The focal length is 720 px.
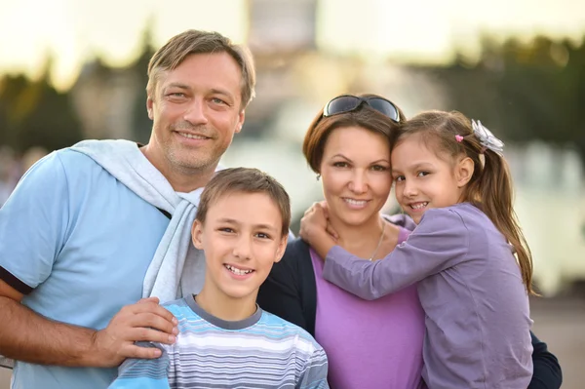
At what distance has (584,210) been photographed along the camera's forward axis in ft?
52.5

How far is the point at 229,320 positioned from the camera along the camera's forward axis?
103 inches

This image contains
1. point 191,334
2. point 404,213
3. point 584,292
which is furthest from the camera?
point 584,292

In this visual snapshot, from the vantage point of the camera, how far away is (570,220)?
53.7 ft

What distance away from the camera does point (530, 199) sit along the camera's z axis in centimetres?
1627

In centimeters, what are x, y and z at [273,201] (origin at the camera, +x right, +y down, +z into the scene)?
(-7, 3, 276)

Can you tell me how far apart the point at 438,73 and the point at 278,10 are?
20.5 m

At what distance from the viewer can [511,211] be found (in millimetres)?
3080

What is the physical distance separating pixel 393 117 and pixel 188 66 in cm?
91

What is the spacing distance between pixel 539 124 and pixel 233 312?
15.9 metres

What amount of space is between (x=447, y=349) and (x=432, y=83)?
17169 mm

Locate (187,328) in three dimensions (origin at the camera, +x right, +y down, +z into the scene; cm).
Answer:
(-37, 47, 255)

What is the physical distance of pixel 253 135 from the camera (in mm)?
22797

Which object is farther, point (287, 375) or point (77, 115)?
point (77, 115)

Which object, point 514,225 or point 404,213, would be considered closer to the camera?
point 514,225

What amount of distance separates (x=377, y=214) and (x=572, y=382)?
18.1ft

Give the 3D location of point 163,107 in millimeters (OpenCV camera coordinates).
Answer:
(-559, -375, 3113)

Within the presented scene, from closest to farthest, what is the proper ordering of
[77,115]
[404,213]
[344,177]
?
[344,177]
[404,213]
[77,115]

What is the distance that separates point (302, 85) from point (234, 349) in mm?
23118

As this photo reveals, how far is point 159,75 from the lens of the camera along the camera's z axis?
10.4ft

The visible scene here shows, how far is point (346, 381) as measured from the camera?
2812 millimetres

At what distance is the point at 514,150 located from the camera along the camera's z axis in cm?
1728

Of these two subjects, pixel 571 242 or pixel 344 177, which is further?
pixel 571 242
